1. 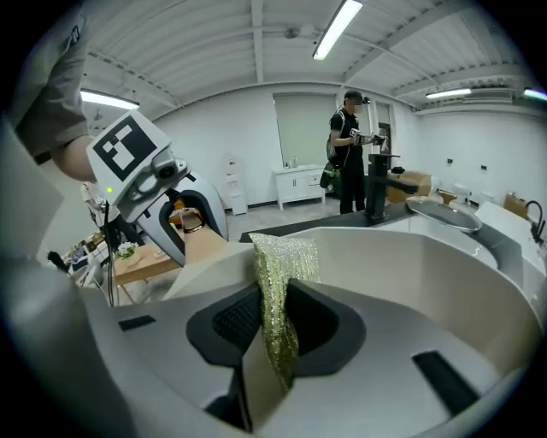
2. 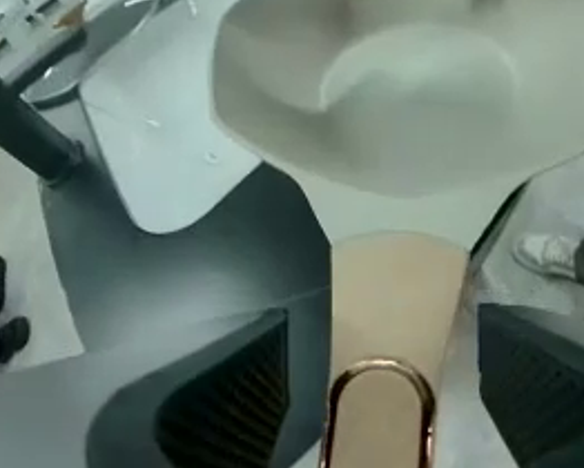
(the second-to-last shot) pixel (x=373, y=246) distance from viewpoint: 0.13m.
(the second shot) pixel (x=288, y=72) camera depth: 0.28m.
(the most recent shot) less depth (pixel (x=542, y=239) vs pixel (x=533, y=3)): Pixel (x=533, y=3).
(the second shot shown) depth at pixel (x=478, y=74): 0.24m.
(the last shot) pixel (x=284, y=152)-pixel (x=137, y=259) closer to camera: Pixel (x=284, y=152).
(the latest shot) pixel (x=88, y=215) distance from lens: 0.35m.
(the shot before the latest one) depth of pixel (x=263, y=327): 0.08m.
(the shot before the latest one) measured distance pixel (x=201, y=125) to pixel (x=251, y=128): 1.17m.
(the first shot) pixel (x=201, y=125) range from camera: 2.29m.
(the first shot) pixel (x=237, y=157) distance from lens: 2.66m.
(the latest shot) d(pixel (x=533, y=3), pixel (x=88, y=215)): 0.48m.
